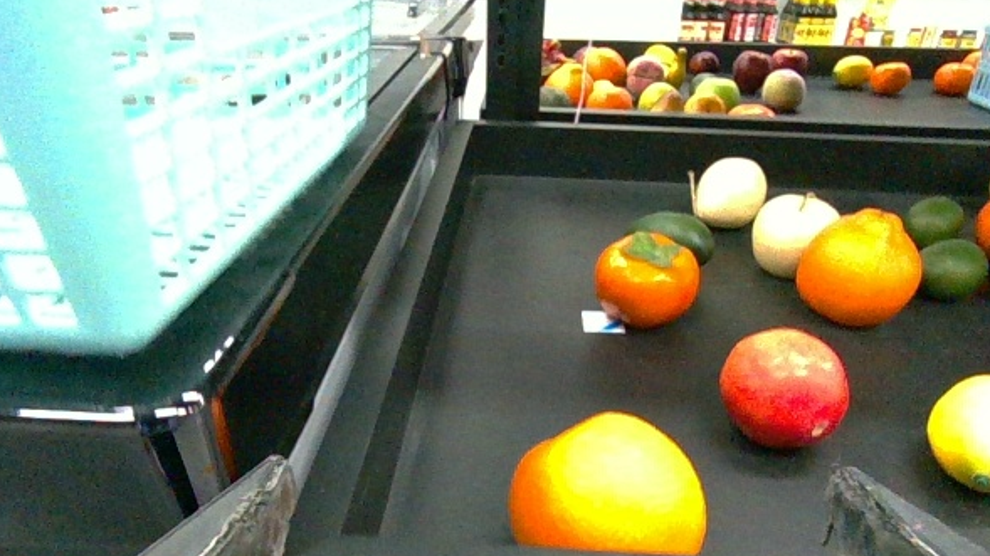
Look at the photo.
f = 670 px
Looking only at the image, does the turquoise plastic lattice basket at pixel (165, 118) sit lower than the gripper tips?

No.

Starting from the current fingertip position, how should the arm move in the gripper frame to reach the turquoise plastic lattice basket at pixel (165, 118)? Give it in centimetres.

11.1cm to the left, then 2.7cm up, then 13.4cm forward.

